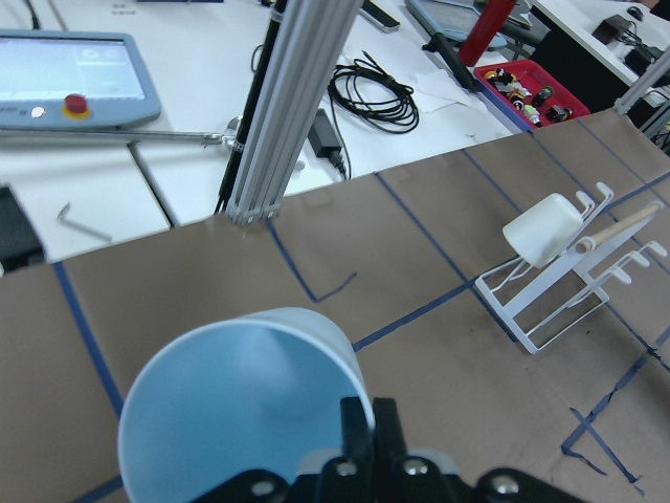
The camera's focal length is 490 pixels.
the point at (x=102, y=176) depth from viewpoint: 30 in
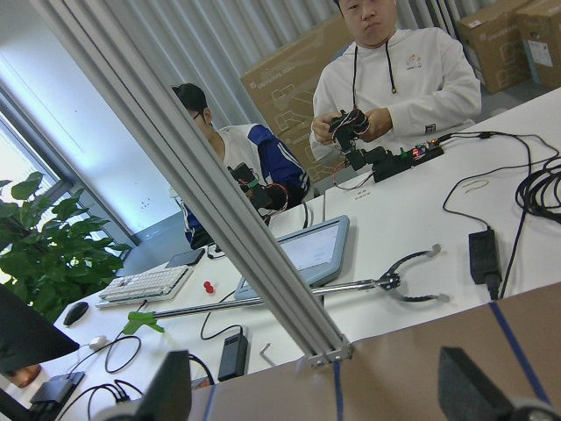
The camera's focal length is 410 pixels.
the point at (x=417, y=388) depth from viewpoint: 21 in
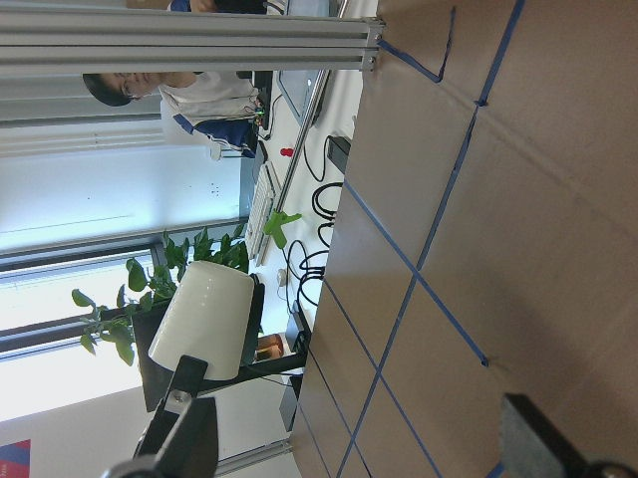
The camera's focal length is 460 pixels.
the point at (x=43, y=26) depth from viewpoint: 18 in
